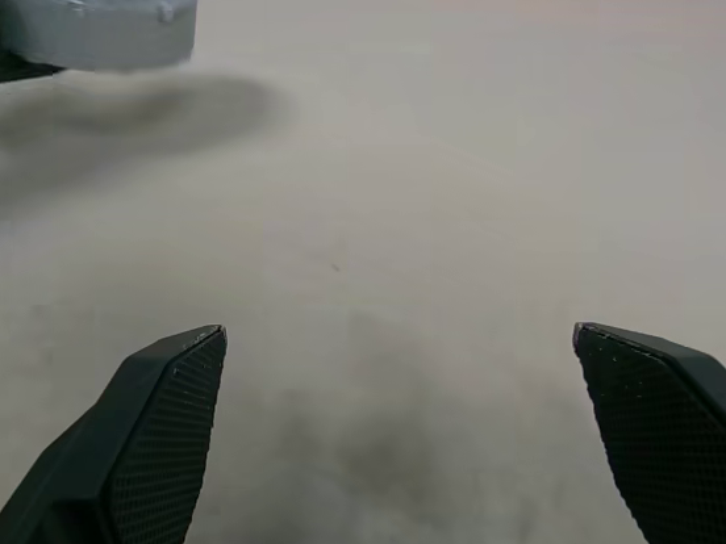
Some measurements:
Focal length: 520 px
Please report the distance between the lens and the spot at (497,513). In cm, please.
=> Roughly 12.6 cm.
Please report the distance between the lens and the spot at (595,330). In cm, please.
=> Roughly 9.8 cm.
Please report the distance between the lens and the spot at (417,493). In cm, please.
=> Roughly 13.0 cm.
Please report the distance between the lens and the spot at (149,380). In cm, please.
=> Roughly 7.1 cm.
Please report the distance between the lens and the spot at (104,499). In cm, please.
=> Roughly 5.6 cm.
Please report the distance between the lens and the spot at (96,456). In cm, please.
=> Roughly 5.9 cm.
